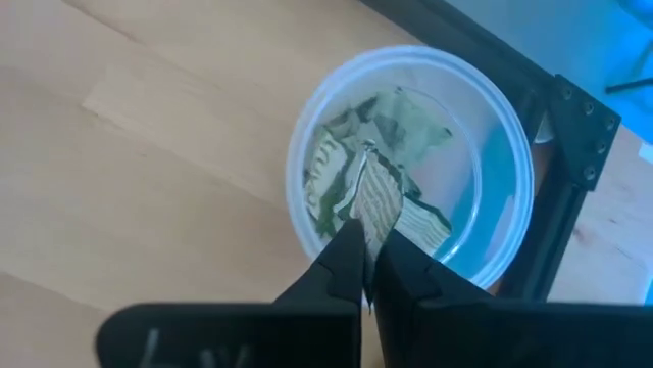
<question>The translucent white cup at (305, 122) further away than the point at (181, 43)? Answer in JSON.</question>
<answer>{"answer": false}</answer>
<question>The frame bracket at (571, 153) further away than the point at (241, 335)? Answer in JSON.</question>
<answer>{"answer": true}</answer>
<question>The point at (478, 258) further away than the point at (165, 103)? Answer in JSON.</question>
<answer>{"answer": false}</answer>
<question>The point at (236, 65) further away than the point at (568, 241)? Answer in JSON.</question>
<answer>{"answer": false}</answer>
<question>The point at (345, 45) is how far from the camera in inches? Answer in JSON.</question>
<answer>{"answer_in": 8.6}</answer>
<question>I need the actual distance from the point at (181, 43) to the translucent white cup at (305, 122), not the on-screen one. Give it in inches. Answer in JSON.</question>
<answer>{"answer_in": 4.8}</answer>
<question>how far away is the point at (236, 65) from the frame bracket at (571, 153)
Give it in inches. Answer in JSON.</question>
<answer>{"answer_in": 9.0}</answer>
